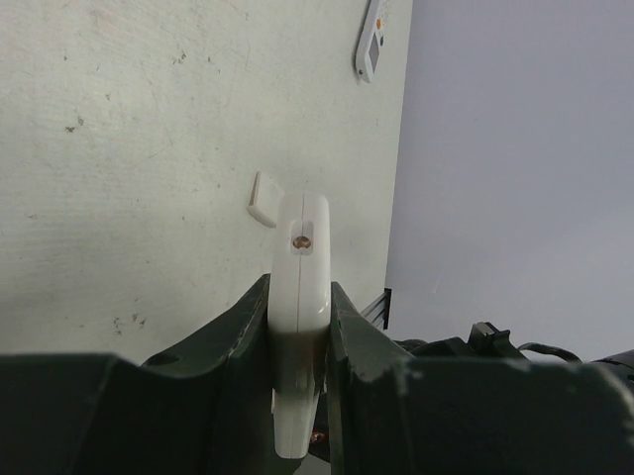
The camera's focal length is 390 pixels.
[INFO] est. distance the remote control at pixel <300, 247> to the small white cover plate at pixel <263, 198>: 20 cm
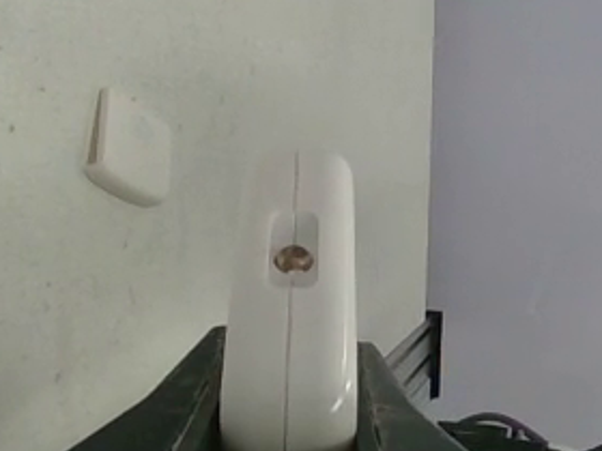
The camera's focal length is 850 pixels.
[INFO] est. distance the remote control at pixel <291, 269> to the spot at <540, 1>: 75 cm
